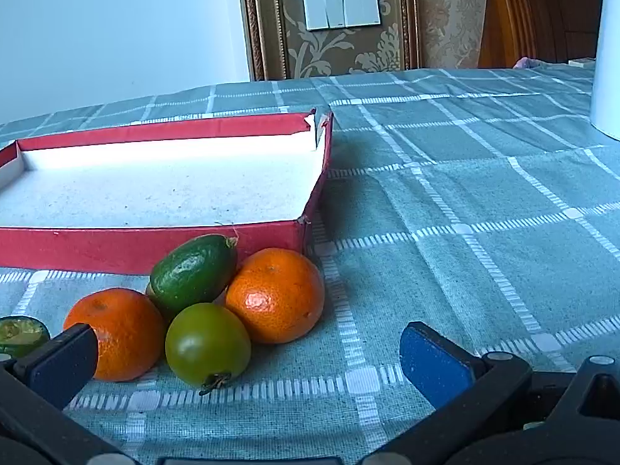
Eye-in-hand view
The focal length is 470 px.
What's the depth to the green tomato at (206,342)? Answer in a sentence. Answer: Looking through the camera, the green tomato at (206,342) is about 7.1 in away.
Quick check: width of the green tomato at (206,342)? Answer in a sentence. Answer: The green tomato at (206,342) has a width of 1.4 in.
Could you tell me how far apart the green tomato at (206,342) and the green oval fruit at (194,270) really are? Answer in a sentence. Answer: Measured point to point, the green tomato at (206,342) and the green oval fruit at (194,270) are 1.4 in apart.
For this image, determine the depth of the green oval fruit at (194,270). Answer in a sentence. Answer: The camera is separated from the green oval fruit at (194,270) by 7.9 in.
